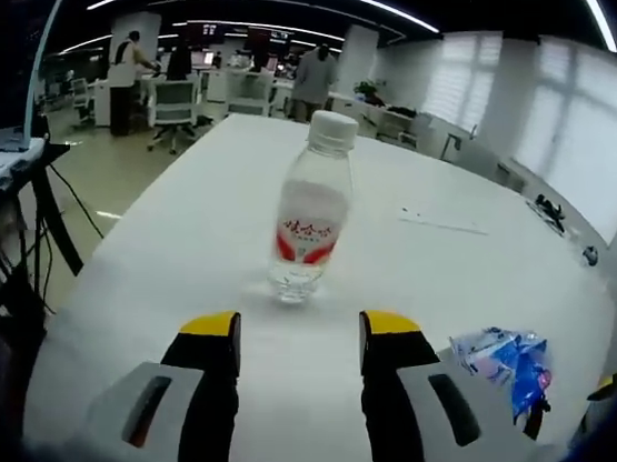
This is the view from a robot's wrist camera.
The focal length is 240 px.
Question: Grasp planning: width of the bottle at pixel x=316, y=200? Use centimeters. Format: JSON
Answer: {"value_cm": 4.9}

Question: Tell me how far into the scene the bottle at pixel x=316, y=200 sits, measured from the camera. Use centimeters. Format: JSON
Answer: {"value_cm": 16.1}

